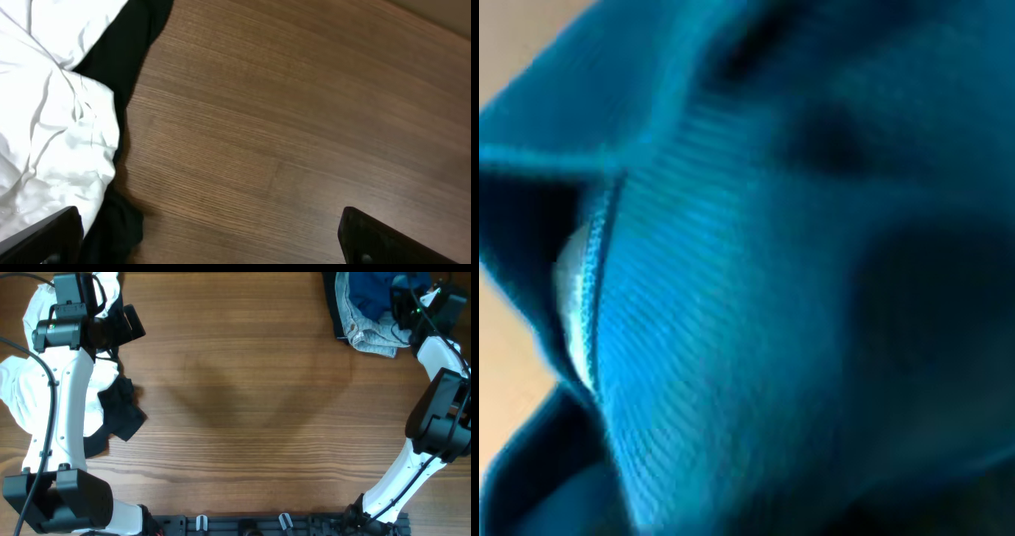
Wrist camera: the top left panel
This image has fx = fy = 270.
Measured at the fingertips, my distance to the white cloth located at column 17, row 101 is 25.4 centimetres.
